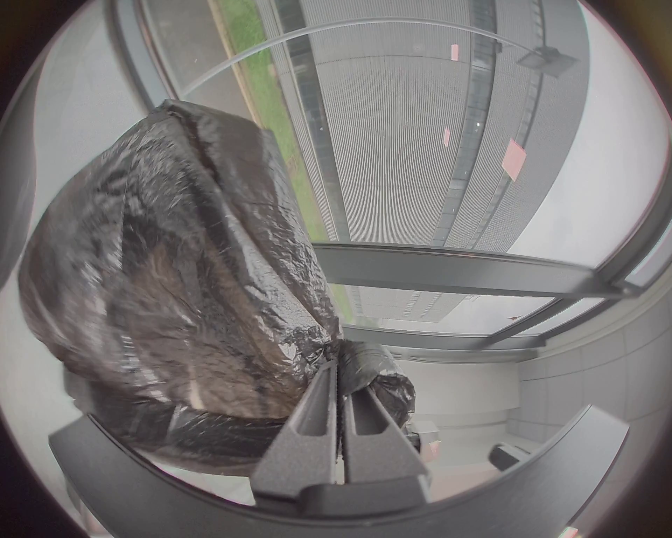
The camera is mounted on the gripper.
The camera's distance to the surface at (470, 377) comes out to 5 feet.
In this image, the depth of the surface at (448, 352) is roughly 6 feet.
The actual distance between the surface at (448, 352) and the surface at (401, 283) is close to 5 feet.
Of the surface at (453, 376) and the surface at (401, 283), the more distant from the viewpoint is the surface at (453, 376).
